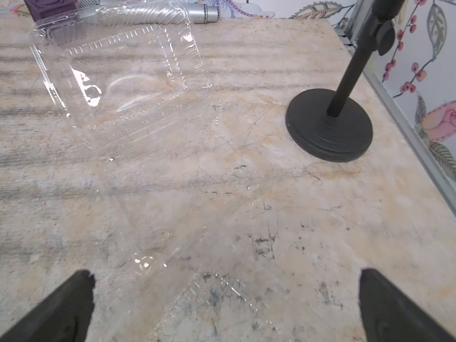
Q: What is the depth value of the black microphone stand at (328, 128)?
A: 0.356 m
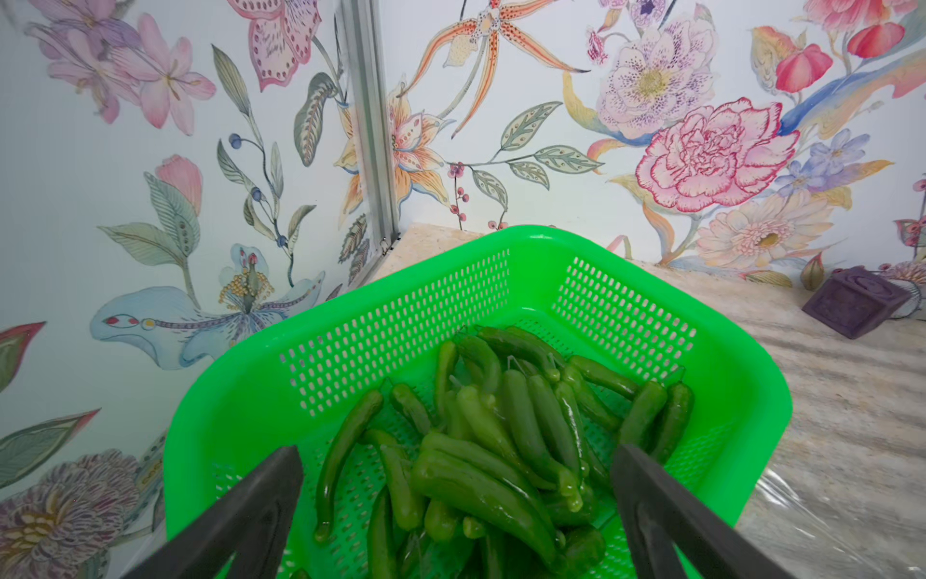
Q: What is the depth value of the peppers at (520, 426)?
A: 0.221 m
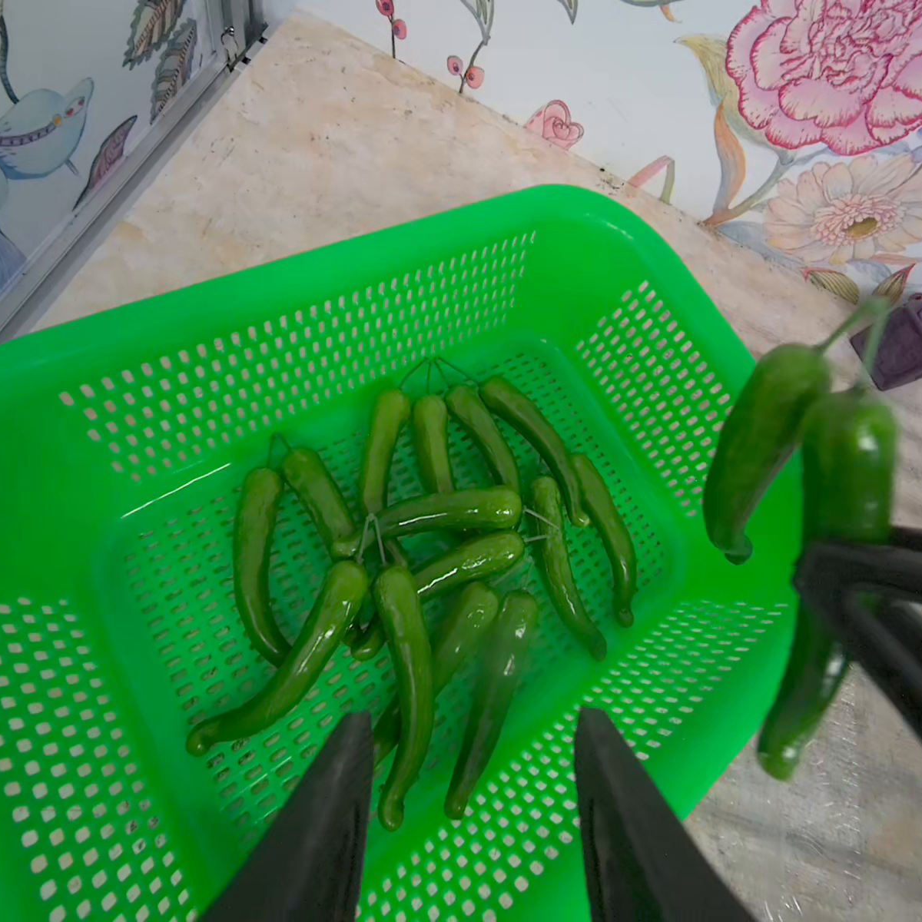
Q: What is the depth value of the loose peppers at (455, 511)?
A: 0.275 m
